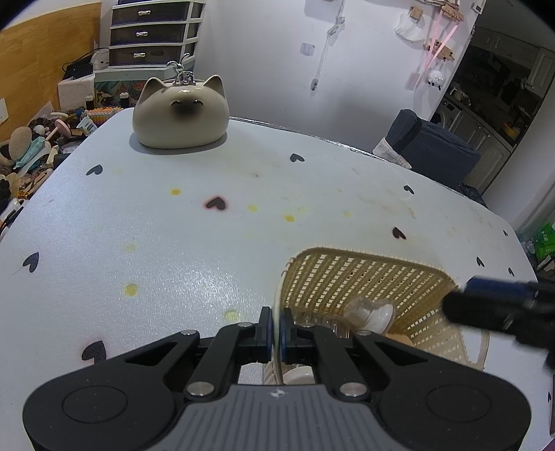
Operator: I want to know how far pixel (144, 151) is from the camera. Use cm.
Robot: It's 37.4 cm away.
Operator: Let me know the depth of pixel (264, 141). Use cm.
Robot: 46.6 cm, roughly.
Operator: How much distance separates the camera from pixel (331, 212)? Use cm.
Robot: Close to 38.1 cm.
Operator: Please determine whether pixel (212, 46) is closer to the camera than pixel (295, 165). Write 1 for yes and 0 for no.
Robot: 0
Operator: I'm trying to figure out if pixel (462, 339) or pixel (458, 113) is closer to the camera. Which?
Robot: Pixel (462, 339) sits closer.
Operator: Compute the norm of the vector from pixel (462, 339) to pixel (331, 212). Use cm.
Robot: About 25.8 cm.
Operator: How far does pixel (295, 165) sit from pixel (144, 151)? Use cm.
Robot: Somewhere around 26.7 cm.
